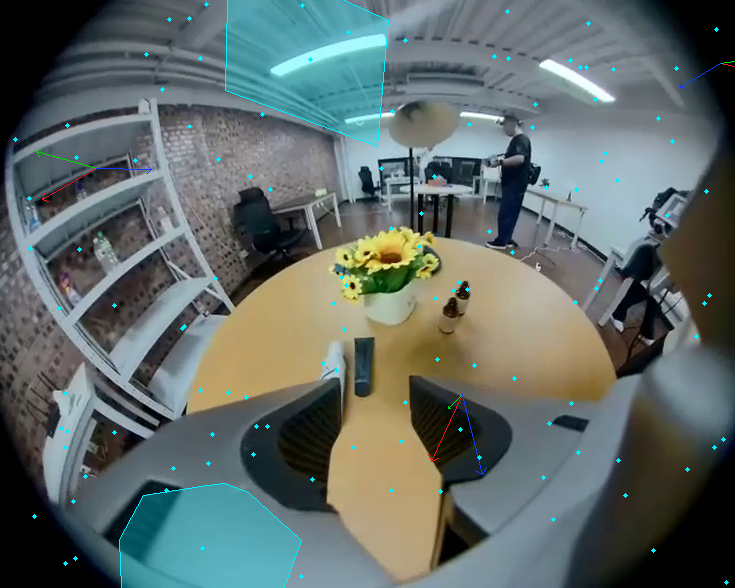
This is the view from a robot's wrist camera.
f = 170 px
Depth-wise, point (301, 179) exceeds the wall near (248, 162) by 1.35 meters.
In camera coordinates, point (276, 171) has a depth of 2.42 meters.
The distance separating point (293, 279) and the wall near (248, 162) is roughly 2.66 meters.
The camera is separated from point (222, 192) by 1.54 meters.
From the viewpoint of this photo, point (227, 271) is 1.76 meters away.
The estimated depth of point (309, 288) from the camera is 0.50 meters.
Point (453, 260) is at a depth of 0.55 meters.
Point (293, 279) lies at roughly 0.55 meters from the camera.
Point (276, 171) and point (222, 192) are 1.24 meters apart.
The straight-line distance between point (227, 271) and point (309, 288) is 2.04 meters.
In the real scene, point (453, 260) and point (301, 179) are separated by 3.88 meters, point to point.
